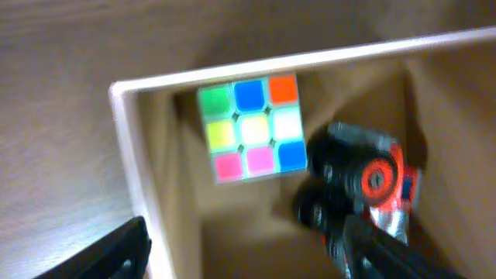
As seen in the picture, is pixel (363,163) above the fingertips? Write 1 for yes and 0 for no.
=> 1.
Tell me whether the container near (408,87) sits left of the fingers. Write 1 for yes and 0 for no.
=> 0
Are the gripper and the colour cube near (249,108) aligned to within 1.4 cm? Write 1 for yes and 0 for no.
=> 0
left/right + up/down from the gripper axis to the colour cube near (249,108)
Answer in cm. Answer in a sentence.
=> The sideways and vertical offset from the gripper's axis to the colour cube near (249,108) is 0.1 cm right and 2.6 cm up.
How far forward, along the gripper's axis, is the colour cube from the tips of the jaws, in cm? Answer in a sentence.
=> The remaining forward travel before the fingers are even with the colour cube is 6.4 cm.
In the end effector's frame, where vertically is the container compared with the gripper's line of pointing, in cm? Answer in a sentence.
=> The vertical component of the container's offset from the gripper axis, in the wrist image, is 2.1 cm up.
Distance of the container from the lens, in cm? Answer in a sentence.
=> From the lens, the container is about 20.2 cm away.
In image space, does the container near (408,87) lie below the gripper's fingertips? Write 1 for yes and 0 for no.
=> 0.
